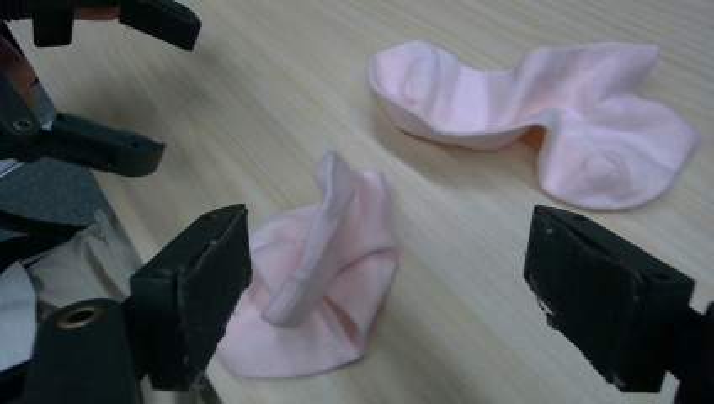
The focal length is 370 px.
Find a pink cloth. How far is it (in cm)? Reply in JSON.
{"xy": [620, 142], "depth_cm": 18.0}
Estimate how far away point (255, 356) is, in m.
0.165
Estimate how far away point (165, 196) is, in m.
0.210
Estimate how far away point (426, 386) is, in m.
0.152
